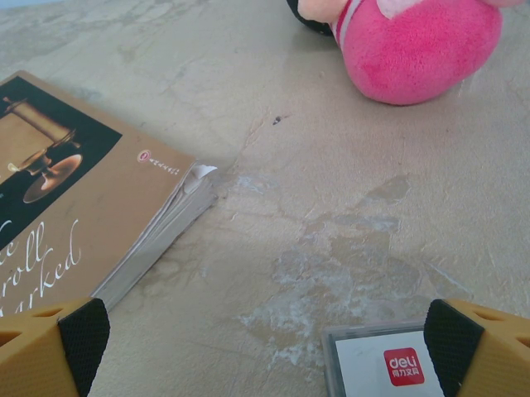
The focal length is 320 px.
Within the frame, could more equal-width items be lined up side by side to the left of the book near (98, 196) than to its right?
no

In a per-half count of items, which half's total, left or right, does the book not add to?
right

